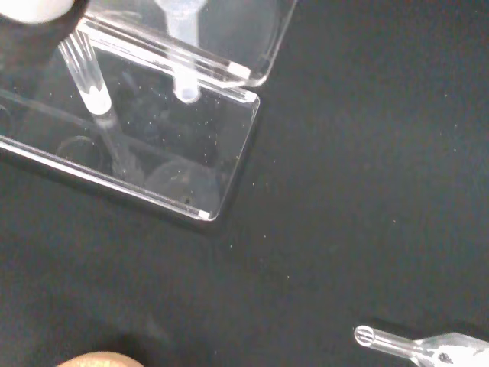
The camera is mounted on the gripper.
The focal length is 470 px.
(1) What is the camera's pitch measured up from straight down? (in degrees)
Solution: 17
